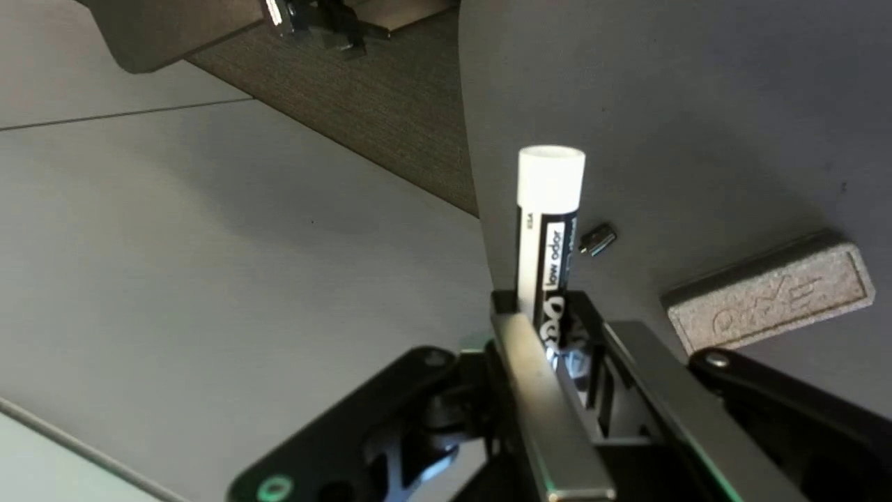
Tell me if the grey eraser at 774,300 would slide into a 100 mm opening without touching the sides. -> yes
If you stretched a string from the dark chair seat at 697,167 straight to the grey eraser at 774,300, how long would it be? A rough figure will do. -> roughly 109 mm
